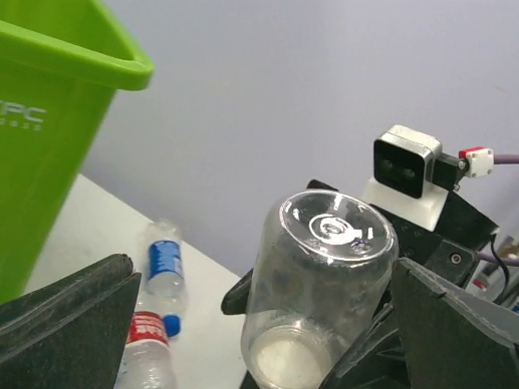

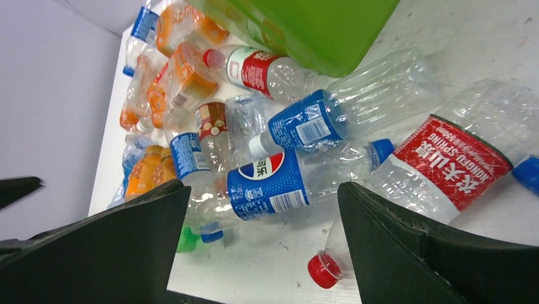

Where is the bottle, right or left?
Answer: right
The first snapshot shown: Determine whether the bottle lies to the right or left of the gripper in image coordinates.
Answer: left
